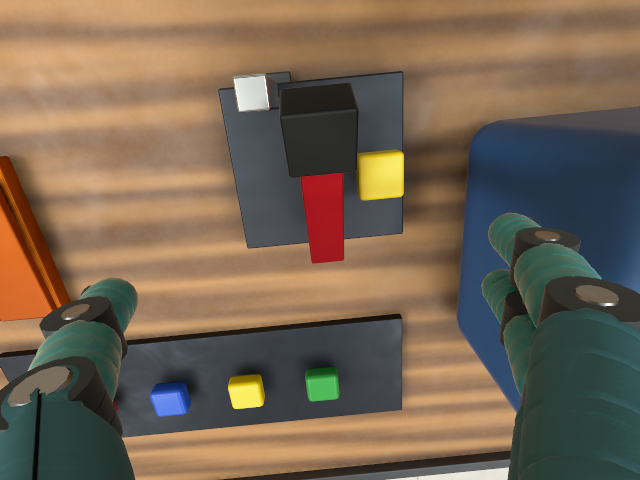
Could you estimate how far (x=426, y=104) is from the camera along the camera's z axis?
1.124ft

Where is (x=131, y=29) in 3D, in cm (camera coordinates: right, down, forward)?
(-17.4, -19.4, 30.9)

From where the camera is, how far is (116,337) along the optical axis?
0.324 ft

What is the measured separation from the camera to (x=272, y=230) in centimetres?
33.4

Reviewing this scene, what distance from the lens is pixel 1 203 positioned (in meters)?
0.334

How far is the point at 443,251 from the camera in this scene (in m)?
0.405

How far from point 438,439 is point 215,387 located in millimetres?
355

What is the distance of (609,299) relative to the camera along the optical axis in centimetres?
6.6

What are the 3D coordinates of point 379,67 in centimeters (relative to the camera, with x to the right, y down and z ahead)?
(5.8, -16.9, 32.8)

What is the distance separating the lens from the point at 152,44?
31.4cm

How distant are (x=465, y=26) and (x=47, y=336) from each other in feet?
1.268

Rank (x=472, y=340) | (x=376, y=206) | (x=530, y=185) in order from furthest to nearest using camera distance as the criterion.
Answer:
1. (x=472, y=340)
2. (x=376, y=206)
3. (x=530, y=185)

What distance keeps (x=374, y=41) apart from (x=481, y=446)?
60.1 cm

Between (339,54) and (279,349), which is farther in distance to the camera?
(279,349)

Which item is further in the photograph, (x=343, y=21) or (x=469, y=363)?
(x=469, y=363)

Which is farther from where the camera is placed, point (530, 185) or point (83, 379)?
point (530, 185)

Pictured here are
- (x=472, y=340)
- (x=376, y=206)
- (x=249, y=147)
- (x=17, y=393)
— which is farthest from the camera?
(x=472, y=340)

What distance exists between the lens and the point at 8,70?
317 millimetres

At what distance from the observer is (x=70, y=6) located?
0.300m

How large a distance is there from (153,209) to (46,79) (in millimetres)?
152

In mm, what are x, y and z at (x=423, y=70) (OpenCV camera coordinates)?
(102, -168, 331)

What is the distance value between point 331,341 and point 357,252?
12.5 centimetres

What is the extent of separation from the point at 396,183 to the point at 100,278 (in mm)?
361
